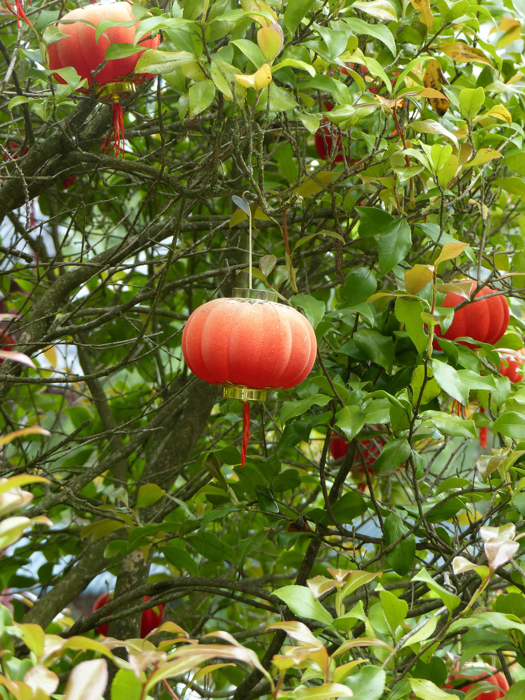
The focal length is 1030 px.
Q1. Where along the depth axis is the spot at 254,47, counting from the camera?
A) 1.771 metres
B) 0.930 metres
C) 3.370 metres
D) 6.414 metres
A1. B

Q2. For this image, determine the depth of the green leaf at 385,234.
A) 0.497 metres
B) 1.062 metres
C) 2.268 metres
D) 4.846 metres
A2. B

Q3. Which is farther away in this picture, the red tassel at 245,432 or the yellow leaf at 431,84?
A) the red tassel
B) the yellow leaf
A3. B

Q4. Check which of the spot at 253,469 and the lantern gold base ring at 243,393 is farther from the camera.
A) the spot at 253,469
B) the lantern gold base ring at 243,393
A4. A

Q5. Which is farther out, the red lantern at 249,346 or the spot at 85,570?
A) the red lantern at 249,346
B) the spot at 85,570
A5. B

Q6. Is the spot at 292,334 less than 0.65 metres out from the lens?
A) No
B) Yes
A6. A

Q7. How far are the red tassel at 245,432 and the green leaf at 385,234 from each other?
A) 0.062 metres
B) 0.125 metres
C) 0.031 metres
D) 0.252 metres
A7. D

